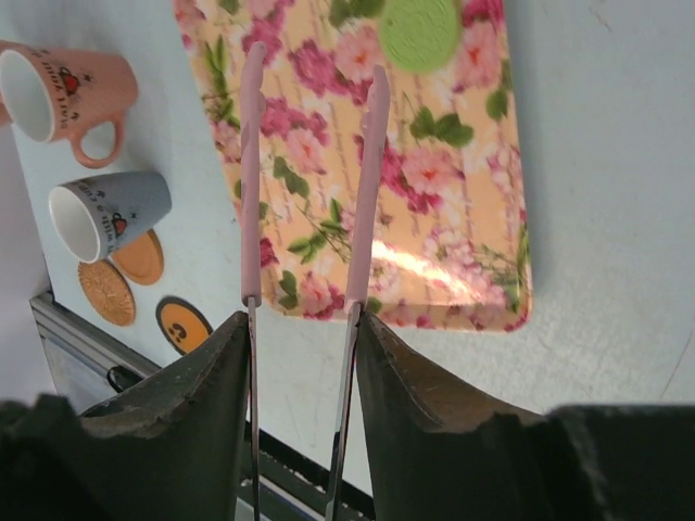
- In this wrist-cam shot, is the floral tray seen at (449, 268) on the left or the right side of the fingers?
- Right
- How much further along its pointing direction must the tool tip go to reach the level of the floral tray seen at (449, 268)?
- 11.0 centimetres
